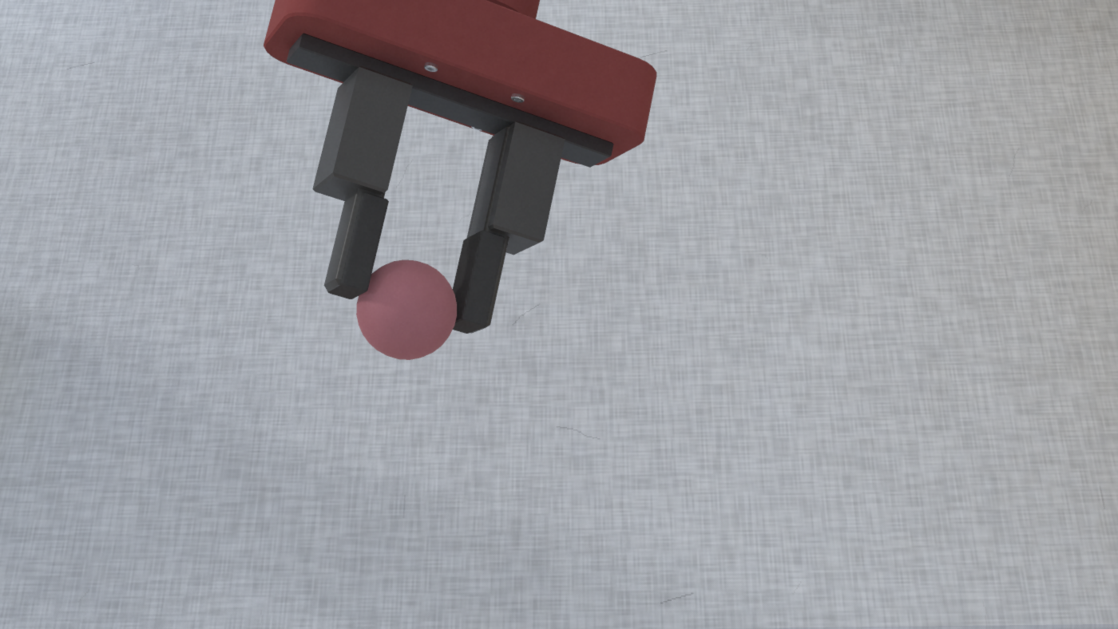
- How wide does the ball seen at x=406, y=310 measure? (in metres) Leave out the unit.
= 0.032
